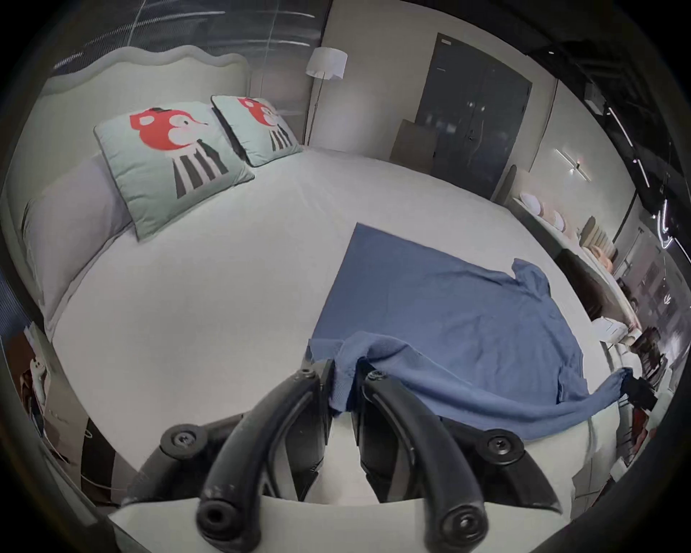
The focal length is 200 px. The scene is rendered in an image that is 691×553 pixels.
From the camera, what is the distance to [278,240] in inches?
14.69

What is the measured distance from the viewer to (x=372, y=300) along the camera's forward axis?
12.06 inches

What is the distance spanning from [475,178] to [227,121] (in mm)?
3037

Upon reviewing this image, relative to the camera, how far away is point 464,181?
2.432 meters

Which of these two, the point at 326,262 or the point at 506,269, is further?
the point at 506,269

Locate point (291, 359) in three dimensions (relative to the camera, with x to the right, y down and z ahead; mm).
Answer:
(-63, 96, 221)

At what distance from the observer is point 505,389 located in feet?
0.713

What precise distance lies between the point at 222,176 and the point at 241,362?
1.652 ft

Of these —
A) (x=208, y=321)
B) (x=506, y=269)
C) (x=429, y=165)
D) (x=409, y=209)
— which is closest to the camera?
(x=208, y=321)

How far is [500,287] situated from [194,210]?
767mm

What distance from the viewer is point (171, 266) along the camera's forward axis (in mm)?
274

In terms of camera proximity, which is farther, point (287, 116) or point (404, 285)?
point (287, 116)

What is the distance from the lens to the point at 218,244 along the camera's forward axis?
1.098 ft

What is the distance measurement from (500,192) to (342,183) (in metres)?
2.990

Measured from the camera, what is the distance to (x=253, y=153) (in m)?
0.674

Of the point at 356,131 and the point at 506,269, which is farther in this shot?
the point at 356,131

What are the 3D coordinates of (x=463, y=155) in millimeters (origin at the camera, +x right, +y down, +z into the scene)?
(1606, -1658, 2190)

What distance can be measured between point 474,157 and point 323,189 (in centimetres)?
278.5

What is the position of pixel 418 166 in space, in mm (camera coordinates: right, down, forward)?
(668, -1007, 1638)

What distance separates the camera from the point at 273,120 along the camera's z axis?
0.753 meters

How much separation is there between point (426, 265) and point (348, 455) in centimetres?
35.2

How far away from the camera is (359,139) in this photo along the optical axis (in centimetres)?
225.8

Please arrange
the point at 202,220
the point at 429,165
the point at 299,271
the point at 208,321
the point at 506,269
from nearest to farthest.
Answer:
the point at 208,321 → the point at 299,271 → the point at 202,220 → the point at 506,269 → the point at 429,165
